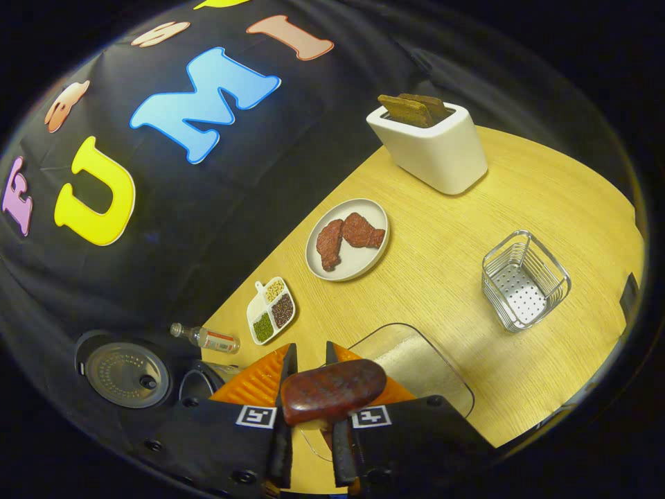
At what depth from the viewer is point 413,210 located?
411mm

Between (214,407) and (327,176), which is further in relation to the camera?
(327,176)

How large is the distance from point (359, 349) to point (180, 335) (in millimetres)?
430

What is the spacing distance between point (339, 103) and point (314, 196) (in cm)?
36.5

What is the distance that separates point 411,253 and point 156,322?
0.892 meters

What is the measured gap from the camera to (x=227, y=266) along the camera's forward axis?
0.662 metres

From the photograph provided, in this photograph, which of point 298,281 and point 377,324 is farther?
point 298,281

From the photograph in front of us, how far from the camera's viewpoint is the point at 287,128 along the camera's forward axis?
0.536 meters

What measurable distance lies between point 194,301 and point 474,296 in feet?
2.672

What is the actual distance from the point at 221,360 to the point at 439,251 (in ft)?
2.214

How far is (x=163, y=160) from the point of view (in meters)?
0.422

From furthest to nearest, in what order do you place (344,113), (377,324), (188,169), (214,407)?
(344,113)
(188,169)
(377,324)
(214,407)

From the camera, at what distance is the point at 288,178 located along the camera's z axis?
2.007 ft

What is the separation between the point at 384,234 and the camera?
0.405 m

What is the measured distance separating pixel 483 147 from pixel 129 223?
949 millimetres

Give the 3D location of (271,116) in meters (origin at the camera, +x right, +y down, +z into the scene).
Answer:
(-0.158, -0.425, 0.498)

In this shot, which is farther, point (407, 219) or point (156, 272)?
point (156, 272)

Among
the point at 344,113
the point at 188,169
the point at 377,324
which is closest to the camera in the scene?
the point at 377,324

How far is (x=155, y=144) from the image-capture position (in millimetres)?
387

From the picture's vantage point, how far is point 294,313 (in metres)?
0.462

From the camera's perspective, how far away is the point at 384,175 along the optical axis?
51.7cm

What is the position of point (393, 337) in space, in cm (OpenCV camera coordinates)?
(9.3, 14.7, 30.0)

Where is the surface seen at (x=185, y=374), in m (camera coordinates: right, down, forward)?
(-0.286, 0.285, 0.303)
